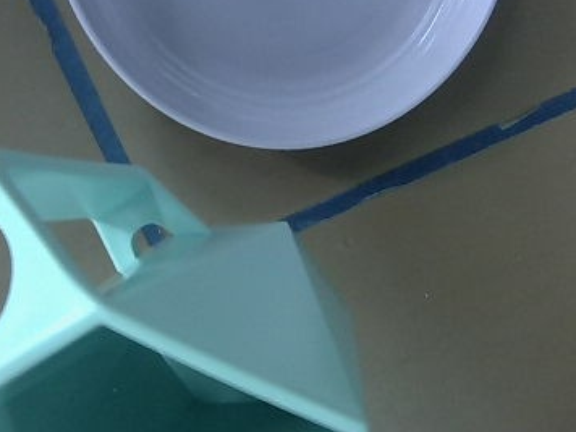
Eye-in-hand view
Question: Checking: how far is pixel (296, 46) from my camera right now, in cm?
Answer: 35.5 centimetres.

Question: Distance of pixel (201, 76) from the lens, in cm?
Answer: 34.7 centimetres.

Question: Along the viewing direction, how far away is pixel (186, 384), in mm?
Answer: 233 millimetres.

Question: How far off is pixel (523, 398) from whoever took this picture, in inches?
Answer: 16.0 inches.

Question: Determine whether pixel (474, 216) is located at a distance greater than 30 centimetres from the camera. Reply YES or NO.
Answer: YES.

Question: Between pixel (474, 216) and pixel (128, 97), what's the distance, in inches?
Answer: 7.2 inches.

